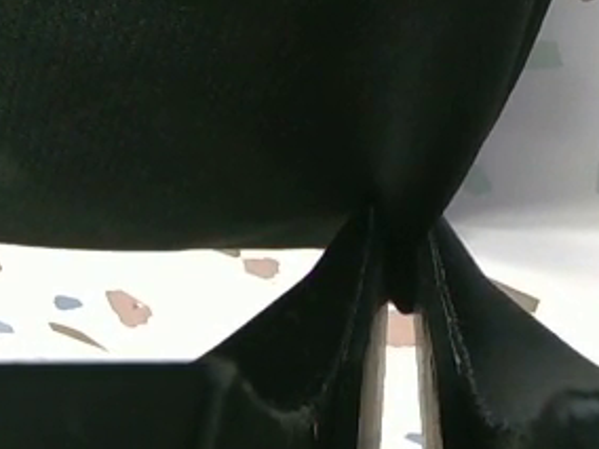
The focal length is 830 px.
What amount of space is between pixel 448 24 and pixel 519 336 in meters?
0.043

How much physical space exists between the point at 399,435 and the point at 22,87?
0.515 ft

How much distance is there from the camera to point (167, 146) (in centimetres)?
14.0

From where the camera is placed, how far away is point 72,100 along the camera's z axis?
133 millimetres

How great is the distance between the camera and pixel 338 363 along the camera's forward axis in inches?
3.31

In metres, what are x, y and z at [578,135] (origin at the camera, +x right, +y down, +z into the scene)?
(0.043, -0.013, 0.123)

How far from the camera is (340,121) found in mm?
128

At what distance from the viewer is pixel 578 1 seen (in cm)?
10.2

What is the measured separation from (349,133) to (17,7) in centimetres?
5.1

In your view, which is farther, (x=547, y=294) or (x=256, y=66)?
(x=547, y=294)

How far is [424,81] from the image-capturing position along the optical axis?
0.379 feet

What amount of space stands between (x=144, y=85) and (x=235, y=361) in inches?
2.33

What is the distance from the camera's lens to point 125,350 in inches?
9.72

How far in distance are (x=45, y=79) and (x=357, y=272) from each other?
0.188 feet

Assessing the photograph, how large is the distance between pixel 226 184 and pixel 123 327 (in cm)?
10.0

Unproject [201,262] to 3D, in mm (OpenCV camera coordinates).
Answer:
(-21, 8, 191)

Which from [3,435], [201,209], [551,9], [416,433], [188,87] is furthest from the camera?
[416,433]

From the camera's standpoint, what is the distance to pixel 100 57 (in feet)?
0.411

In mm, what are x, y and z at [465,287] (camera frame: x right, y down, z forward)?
(21, 8, 103)

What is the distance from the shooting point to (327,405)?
0.074 m

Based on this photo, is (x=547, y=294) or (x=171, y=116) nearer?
(x=171, y=116)

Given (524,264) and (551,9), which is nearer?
(551,9)

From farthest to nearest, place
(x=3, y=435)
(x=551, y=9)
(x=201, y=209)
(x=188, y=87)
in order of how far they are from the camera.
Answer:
(x=201, y=209), (x=188, y=87), (x=551, y=9), (x=3, y=435)
